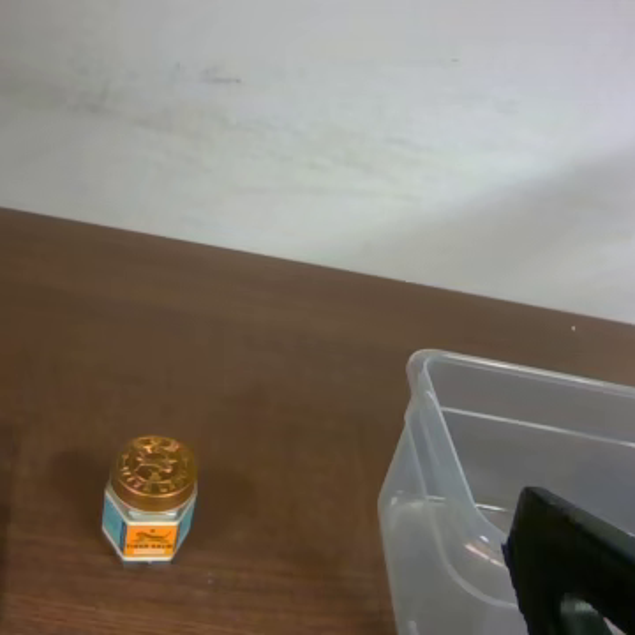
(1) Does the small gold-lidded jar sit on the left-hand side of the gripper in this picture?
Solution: Yep
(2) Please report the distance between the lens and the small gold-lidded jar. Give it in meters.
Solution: Around 0.255 m
